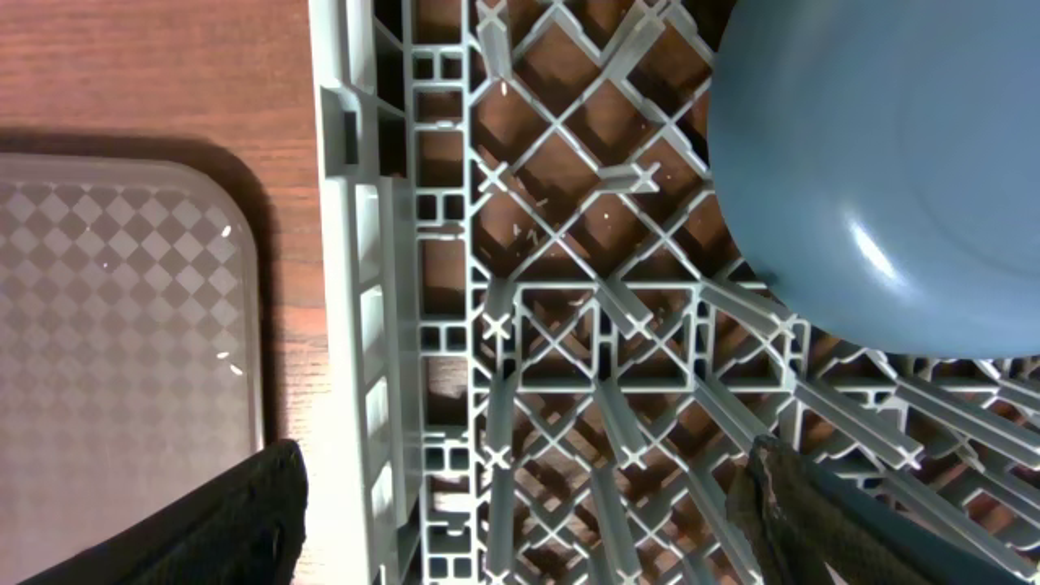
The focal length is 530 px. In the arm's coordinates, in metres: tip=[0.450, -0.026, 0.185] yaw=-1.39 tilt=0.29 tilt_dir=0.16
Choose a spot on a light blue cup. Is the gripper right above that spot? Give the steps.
Light blue cup: at (875, 114)
Going straight down, the gripper lands at: (515, 311)
Error right in the image ≈ 0.112 m
Error up in the image ≈ 0.080 m
Image right, in the arm's axes = (cos(yaw), sin(yaw)) = (cos(-1.39), sin(-1.39)) = (0.180, -0.984)
Image up, in the arm's axes = (-sin(yaw), cos(yaw)) = (0.984, 0.180)
Move = error right × image right + error up × image up = 0.112 × (0.180, -0.984) + 0.080 × (0.984, 0.180) = (0.099, -0.096) m
Target = tip + move = (0.450, -0.026) + (0.099, -0.096) = (0.549, -0.122) m
Length of the move = √(0.099² + (-0.096)²) = 0.138 m
Lined up (within 0.02 m)? 0.138 ≥ 0.02, so no
